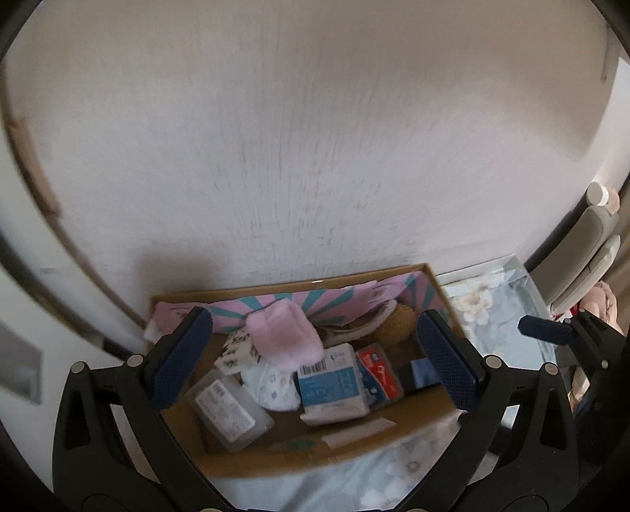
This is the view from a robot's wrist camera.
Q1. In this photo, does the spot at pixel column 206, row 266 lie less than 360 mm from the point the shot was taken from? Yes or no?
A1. yes

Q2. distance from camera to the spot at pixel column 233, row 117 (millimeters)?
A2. 113 mm

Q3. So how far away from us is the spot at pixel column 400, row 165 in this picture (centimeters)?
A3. 16.7 cm

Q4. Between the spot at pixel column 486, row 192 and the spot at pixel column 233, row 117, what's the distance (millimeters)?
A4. 257 mm

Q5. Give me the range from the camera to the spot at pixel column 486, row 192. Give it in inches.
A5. 8.6 in

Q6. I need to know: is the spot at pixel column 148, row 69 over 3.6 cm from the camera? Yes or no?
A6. yes

